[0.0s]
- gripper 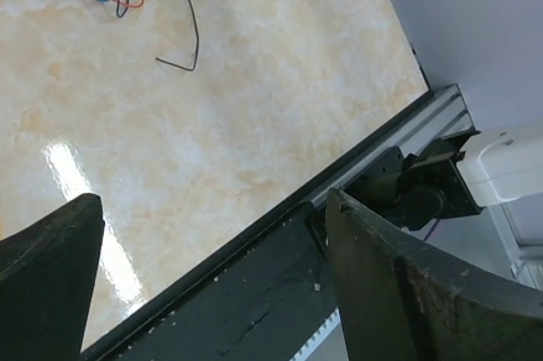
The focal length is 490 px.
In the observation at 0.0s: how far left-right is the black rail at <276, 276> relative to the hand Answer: 6.5 centimeters to the right, approximately.
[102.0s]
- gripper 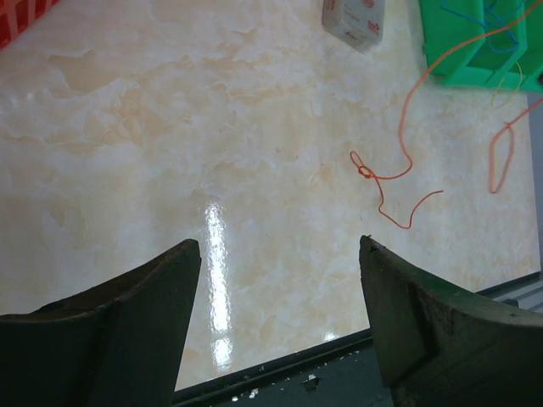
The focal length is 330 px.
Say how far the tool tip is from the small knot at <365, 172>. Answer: About 26.5 centimeters straight-line.
